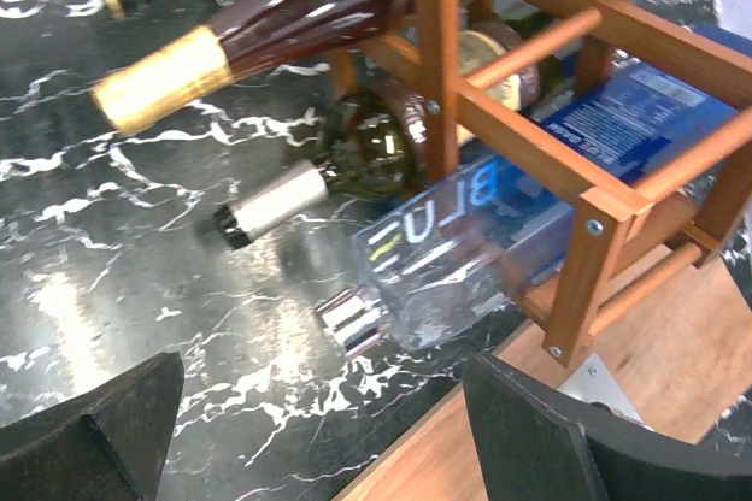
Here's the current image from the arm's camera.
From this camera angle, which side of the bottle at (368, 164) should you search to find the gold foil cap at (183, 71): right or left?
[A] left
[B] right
[A]
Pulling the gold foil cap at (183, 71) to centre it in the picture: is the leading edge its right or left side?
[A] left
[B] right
[B]
